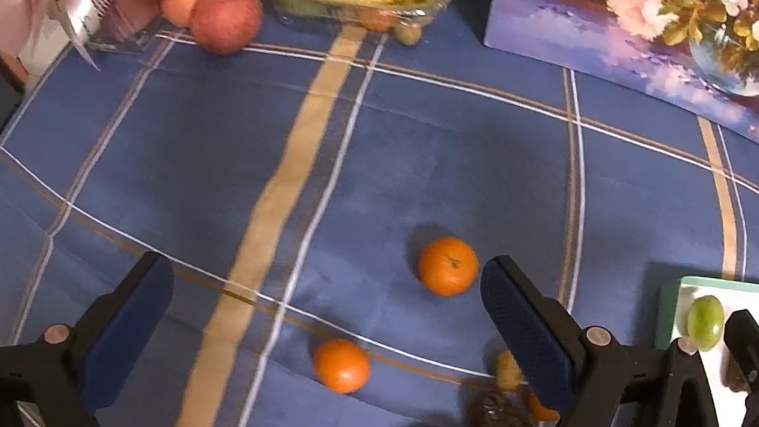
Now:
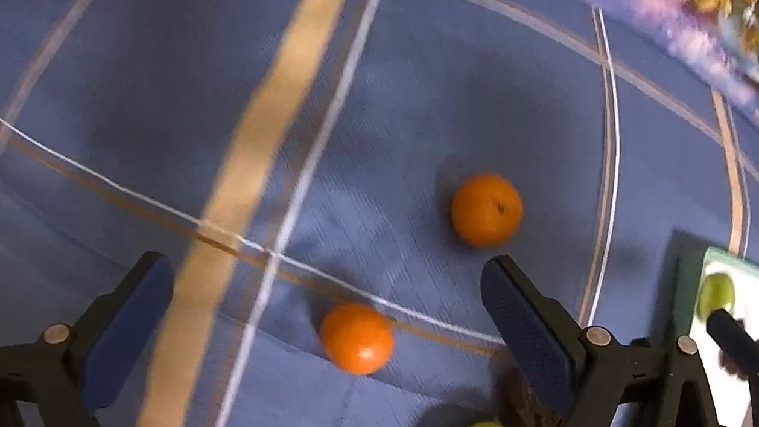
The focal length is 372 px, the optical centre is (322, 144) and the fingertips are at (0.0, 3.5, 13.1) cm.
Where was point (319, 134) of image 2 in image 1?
[316, 212]
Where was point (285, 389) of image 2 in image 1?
[288, 407]
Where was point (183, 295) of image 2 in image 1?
[212, 335]
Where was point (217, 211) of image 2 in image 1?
[239, 273]
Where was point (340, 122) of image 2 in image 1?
[332, 201]
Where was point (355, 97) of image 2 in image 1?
[344, 180]
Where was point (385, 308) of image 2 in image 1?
[368, 345]
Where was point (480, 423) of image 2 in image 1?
out of view
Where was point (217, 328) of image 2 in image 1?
[238, 358]
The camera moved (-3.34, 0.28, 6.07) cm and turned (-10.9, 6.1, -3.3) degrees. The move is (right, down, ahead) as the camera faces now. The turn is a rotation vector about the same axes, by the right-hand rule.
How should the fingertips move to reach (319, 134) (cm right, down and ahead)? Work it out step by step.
In image 1: (316, 212)
Lens distortion: small
Corrected for the turn = (316, 212) rotated by (10.9, -6.1, 3.3) degrees = (275, 139)
Disparity in x = 275 - 319 = -44 px
Pixels from centre = 275 - 322 = -47 px
Depth = (focal length * move right - pixels from centre * move ahead) / disparity = (372 * (-3.34) - (-47) * 6.07) / (-44) = (-1242.48 - (-285.29)) / (-44) = -957.19 / (-44) = 21.8 cm
Right of the camera = (x - centre x) * depth / focal length = (319 - 322) * 21.8 / 372 = -0.2 cm
Down from the camera = (y - centre y) * depth / focal length = (134 - 144) * 21.8 / 372 = -0.6 cm
Offset = (right, down, depth) - fingertips = (-0.2, -0.6, 21.8) - (0.0, 3.5, 13.1) = (-0.2, -4.1, 8.7) cm
Would the fingertips close on that exact spot? no
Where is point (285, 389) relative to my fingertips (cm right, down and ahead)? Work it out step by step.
In image 1: (288, 407)
Lens distortion: too large to triangulate
Depth by eye: about 16.0 cm
Right of the camera: about -1.9 cm
Down from the camera: about 12.6 cm
Offset = (right, down, depth) - fingertips = (-1.9, 12.6, 16.0) - (0.0, 3.5, 13.1) = (-1.9, 9.1, 2.9) cm
Would the fingertips close on that exact spot? no
